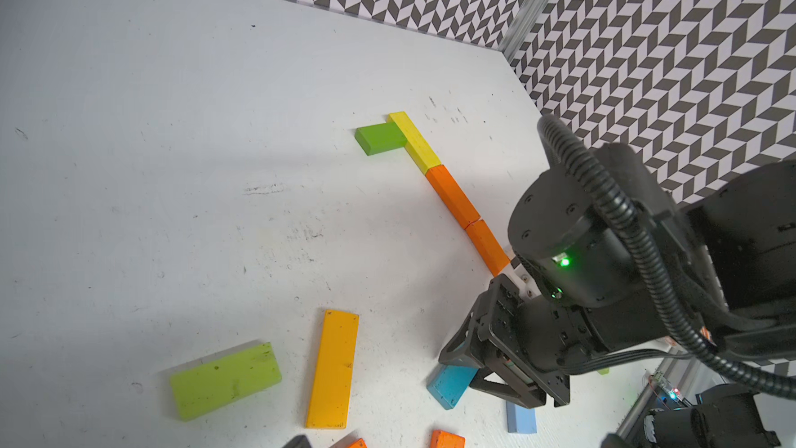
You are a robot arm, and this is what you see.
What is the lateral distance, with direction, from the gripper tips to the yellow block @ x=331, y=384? With respect to the gripper tips, the lateral displacement of the yellow block @ x=331, y=384 is 87 millimetres to the left.
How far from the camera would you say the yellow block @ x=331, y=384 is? From where the picture was taken, the yellow block @ x=331, y=384 is about 244 millimetres away.
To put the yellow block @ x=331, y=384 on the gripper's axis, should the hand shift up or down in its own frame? For pointing at the yellow block @ x=331, y=384, the required vertical shift in gripper coordinates is down.
